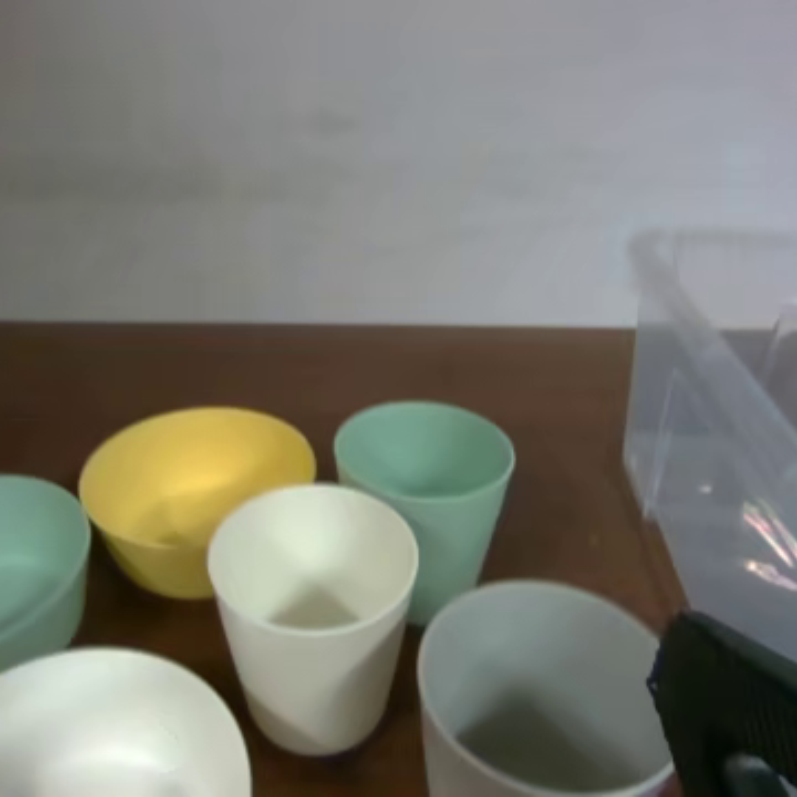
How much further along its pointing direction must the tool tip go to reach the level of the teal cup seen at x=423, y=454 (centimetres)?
23.8 centimetres.
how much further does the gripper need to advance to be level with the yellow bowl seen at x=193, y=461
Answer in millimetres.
294 millimetres.
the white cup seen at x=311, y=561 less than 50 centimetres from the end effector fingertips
Yes.
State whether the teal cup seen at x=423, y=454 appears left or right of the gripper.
Right.
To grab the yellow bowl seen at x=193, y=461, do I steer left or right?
Left.
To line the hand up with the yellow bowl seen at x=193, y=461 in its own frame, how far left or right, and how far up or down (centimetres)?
Left: 7.5 centimetres and down: 14.6 centimetres.
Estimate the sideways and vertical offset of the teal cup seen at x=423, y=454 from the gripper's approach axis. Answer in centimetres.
Right: 5.1 centimetres and down: 10.9 centimetres.
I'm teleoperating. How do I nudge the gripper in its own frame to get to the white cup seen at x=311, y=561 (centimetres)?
Left: 0.4 centimetres, down: 12.4 centimetres and forward: 17.5 centimetres.
